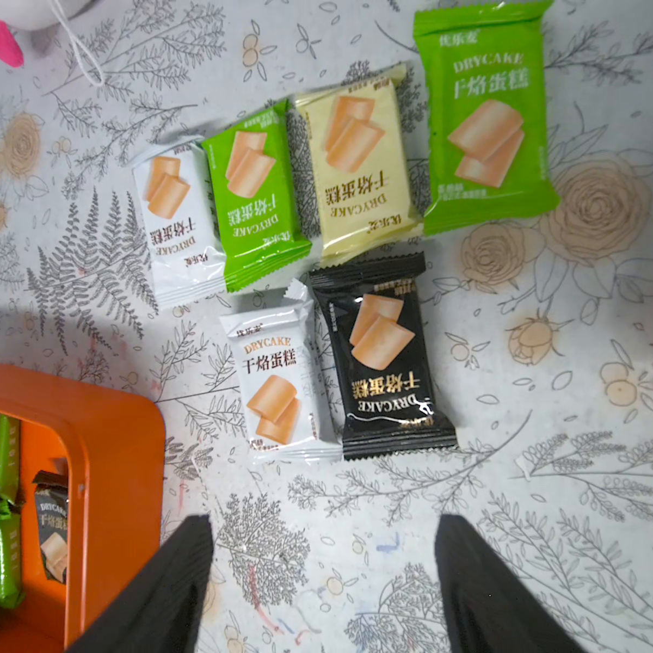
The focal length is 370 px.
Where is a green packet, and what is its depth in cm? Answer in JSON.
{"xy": [479, 44], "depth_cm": 14.8}
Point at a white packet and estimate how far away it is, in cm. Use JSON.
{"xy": [189, 259], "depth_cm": 20.7}
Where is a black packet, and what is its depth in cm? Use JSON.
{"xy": [395, 420], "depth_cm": 16.7}
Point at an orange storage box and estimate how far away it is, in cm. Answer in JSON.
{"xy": [98, 427], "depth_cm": 19.5}
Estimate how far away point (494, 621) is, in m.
0.066
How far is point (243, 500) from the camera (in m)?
0.214
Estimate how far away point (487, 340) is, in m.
0.166
